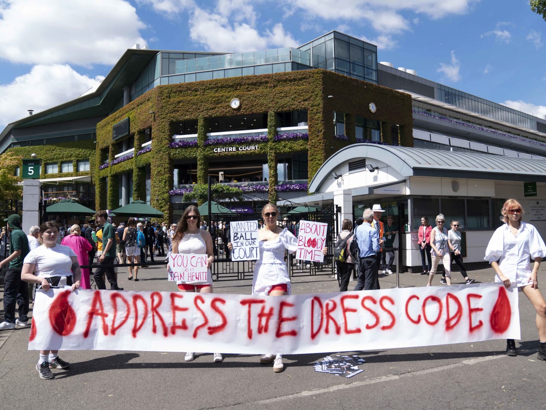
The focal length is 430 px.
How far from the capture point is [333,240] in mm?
12671

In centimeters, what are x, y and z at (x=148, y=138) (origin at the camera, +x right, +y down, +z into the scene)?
(-1074, -573, 3740)

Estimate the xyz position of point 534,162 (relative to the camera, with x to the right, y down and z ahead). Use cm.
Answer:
(1110, -182, 1791)

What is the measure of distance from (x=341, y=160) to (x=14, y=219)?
40.9 ft

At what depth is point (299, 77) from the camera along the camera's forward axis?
30.6 m

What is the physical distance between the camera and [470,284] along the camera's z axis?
5289 millimetres

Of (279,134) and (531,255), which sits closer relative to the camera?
(531,255)

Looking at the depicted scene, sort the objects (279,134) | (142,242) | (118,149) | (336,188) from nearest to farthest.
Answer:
(142,242)
(336,188)
(279,134)
(118,149)

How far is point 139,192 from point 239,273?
26724mm

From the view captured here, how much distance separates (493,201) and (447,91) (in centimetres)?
4749

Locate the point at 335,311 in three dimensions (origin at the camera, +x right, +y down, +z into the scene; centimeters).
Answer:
(73, 126, 503)

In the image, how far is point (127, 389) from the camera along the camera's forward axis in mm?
4385

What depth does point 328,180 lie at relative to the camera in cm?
1937

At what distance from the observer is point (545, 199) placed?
59.6ft

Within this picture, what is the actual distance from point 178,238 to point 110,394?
6.72 feet

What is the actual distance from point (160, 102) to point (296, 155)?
1142cm

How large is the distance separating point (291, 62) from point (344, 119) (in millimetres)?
6221

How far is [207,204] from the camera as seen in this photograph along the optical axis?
23768mm

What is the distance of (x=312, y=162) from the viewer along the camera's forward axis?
98.6 ft

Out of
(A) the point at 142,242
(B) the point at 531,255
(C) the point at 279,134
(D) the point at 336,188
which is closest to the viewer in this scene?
(B) the point at 531,255

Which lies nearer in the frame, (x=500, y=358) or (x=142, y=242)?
(x=500, y=358)

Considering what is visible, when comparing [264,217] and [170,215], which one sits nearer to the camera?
[264,217]

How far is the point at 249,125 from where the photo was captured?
35.3 metres
